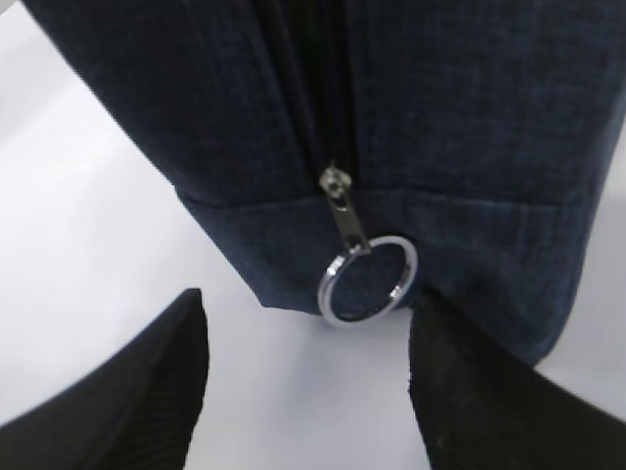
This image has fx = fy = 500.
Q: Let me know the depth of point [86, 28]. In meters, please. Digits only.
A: 0.08
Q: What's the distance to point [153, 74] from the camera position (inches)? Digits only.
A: 4
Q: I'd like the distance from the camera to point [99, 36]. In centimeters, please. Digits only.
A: 8
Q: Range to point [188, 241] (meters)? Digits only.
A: 0.26
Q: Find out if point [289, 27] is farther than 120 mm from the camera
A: no
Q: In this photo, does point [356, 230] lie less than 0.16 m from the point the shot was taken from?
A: yes
